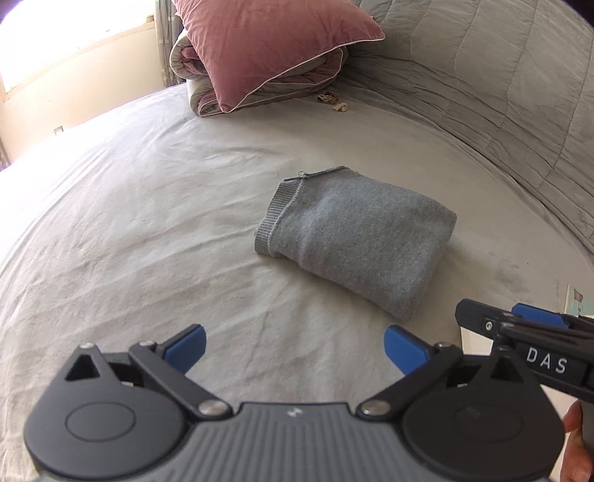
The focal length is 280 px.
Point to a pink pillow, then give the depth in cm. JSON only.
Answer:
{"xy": [267, 48], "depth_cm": 39.0}

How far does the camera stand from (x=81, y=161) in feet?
1.631

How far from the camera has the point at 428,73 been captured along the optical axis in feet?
1.564

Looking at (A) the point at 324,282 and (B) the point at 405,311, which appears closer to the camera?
(B) the point at 405,311

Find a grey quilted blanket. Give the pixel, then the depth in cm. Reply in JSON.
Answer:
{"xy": [502, 93], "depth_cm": 34.9}

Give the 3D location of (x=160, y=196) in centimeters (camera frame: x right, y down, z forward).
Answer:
(-18.8, -9.1, 35.1)

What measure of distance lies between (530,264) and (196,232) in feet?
1.311

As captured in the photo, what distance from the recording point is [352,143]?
0.422 metres

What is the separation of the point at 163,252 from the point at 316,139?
1.013ft

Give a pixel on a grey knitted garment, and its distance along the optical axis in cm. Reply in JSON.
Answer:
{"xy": [356, 237], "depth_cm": 24.3}

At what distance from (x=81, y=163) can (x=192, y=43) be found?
376 mm

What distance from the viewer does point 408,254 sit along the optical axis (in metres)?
0.234

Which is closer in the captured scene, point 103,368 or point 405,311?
point 103,368

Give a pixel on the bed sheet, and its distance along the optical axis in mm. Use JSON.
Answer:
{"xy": [149, 222], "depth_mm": 316}

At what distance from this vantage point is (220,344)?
213 mm

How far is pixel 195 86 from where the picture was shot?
1.842ft

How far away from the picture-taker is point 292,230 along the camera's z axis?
10.33 inches

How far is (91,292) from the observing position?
0.245m

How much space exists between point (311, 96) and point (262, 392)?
674 millimetres

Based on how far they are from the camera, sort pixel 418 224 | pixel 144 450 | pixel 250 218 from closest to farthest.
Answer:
pixel 144 450 < pixel 418 224 < pixel 250 218

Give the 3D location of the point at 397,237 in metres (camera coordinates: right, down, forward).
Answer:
(0.094, -0.021, 0.242)

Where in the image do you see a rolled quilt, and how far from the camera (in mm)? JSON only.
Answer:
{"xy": [304, 79], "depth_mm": 596}
